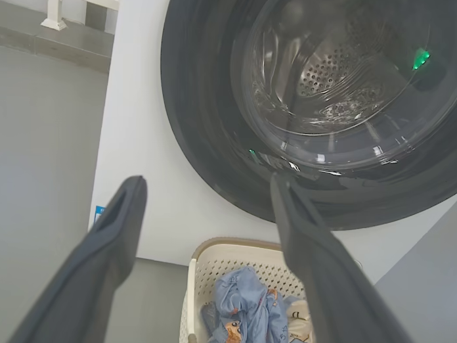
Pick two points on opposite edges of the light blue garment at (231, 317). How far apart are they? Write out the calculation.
Physical size ~ 13.5 cm
Edge pixels: (202, 317), (286, 317)
Size in pixels = 286 - 202 = 84 px
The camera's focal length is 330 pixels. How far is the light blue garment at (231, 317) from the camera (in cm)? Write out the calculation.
Distance from the camera = focal length * physical size / size in pixels = 330 * 13.5 / 84 = 53.0 cm
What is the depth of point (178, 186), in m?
0.49
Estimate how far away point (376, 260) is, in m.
0.61
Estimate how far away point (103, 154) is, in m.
0.46
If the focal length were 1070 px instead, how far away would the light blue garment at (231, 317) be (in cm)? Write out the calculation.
Distance from the camera = focal length * physical size / size in pixels = 1070 * 13.5 / 84 = 172.0 cm
